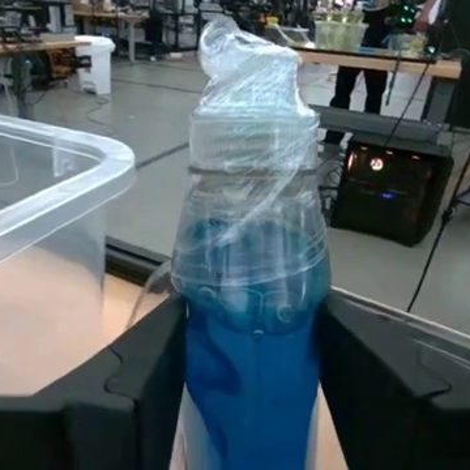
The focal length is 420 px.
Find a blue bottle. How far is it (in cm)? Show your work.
Pixel: (250, 266)
Endpoints: (175, 244), (324, 244)
Apparent size = 324 - 175 = 149 px
Real size: about 3.4 cm
Distance from the camera = focal length * real size / apparent size = 420 * 3.4 / 149 = 9.6 cm
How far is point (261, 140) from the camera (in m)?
0.088
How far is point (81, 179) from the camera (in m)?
0.145
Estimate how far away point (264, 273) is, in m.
0.089
